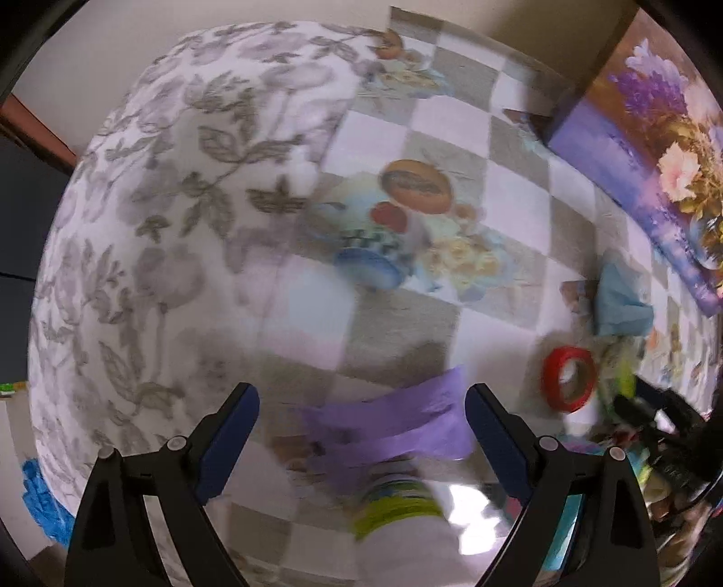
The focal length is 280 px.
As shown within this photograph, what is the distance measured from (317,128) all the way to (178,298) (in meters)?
0.158

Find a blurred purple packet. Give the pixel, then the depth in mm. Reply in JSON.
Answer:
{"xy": [398, 420], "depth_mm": 138}

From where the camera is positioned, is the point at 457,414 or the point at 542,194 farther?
the point at 542,194

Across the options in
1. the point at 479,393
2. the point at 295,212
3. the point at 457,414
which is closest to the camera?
the point at 479,393

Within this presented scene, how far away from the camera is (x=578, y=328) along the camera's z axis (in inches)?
7.06

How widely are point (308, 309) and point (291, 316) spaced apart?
12 millimetres

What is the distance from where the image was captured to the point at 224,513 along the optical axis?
0.498ft

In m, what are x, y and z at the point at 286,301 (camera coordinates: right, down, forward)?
(-0.045, -0.005, 0.165)

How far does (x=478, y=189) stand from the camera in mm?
179

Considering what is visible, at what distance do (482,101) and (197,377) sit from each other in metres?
0.330

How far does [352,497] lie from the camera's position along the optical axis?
160 mm

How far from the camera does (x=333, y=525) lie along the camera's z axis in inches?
6.20

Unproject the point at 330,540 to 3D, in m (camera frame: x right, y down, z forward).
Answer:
(-0.023, 0.176, 0.156)

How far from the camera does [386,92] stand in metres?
0.179

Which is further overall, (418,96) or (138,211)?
(418,96)

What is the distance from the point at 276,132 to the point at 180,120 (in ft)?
0.352

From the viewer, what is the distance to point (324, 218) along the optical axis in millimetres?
170

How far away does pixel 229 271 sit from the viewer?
0.164 m
